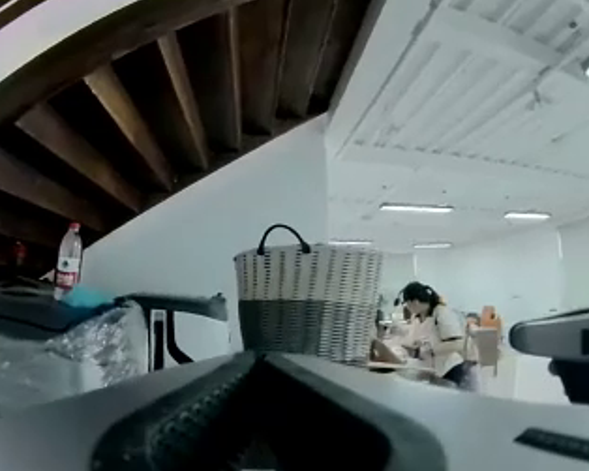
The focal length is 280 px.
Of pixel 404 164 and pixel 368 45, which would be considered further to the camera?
pixel 404 164

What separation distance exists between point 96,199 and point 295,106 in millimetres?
1521

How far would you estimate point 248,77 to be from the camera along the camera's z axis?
1399 millimetres

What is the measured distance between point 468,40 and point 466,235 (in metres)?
4.724

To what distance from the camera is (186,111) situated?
3.954ft

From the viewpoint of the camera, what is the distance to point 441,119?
7.822 feet

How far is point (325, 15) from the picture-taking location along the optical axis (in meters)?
1.155

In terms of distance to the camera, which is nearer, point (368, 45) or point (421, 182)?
point (368, 45)

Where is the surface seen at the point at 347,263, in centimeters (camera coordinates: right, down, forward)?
(13.3, 7.0, 70.4)

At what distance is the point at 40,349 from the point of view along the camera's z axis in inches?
16.79

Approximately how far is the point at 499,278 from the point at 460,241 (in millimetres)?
1382

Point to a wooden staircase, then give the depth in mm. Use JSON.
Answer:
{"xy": [124, 85], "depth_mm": 968}

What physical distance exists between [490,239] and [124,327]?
6.646 metres

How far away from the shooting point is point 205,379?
0.088m

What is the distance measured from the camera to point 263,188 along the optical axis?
2.016 m

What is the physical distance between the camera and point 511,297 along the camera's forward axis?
17.534 ft

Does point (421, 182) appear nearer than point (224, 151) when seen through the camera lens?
No

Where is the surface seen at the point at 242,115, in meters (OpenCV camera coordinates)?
(-0.333, -0.806, 1.764)
